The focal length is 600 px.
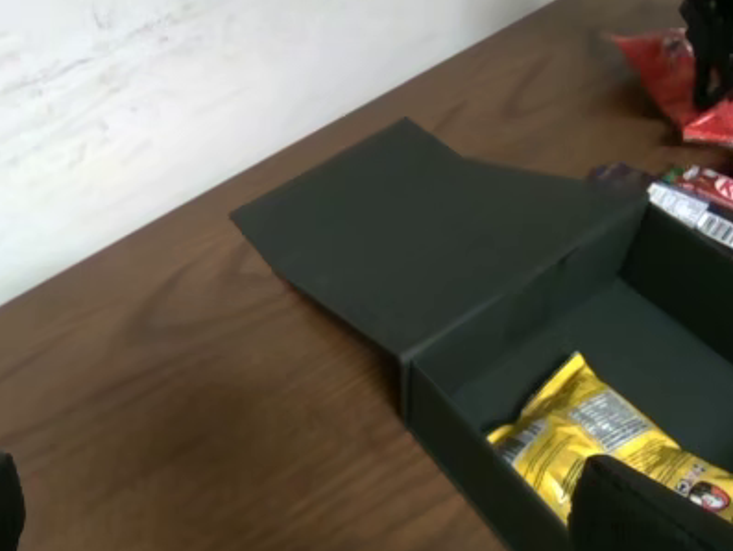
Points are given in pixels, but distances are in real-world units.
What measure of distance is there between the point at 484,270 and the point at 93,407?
0.960ft

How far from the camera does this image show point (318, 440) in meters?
0.399

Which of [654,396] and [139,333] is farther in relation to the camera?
[139,333]

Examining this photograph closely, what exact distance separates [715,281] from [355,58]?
36.6cm

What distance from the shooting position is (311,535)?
1.189ft

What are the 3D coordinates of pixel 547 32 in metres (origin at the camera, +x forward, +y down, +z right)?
(0.671, -0.261, 0.192)

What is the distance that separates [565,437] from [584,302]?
131mm

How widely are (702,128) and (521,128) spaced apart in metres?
0.141

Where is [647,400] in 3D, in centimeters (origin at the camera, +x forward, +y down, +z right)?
(41.0, 8.0, 17.8)

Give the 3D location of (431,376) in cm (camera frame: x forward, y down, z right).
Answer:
(37.6, 6.2, 3.8)

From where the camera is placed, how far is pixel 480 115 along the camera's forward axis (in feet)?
1.946

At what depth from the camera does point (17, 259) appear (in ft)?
1.597

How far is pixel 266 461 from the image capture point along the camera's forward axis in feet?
1.282

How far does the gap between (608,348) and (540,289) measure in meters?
0.077

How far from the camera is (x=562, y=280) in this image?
1.344 feet

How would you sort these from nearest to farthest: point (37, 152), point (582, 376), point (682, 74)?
1. point (582, 376)
2. point (37, 152)
3. point (682, 74)

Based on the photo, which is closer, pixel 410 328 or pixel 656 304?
pixel 410 328

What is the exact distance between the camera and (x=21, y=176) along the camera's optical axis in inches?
17.59

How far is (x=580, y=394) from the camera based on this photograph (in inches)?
15.17

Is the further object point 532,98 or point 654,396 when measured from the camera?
point 532,98

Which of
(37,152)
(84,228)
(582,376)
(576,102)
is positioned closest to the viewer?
(582,376)

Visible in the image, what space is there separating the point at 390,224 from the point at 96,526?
306 mm

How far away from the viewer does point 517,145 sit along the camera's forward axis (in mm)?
564
